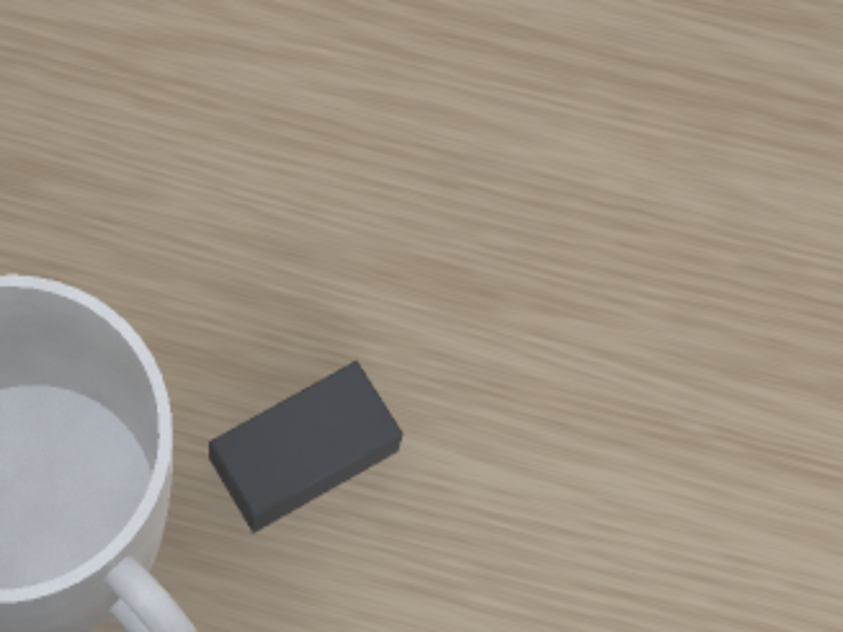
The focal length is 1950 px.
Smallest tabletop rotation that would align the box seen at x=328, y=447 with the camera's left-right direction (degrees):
32°
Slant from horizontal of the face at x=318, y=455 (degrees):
0°
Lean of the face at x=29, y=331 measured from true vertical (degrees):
3°
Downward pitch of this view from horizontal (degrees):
69°
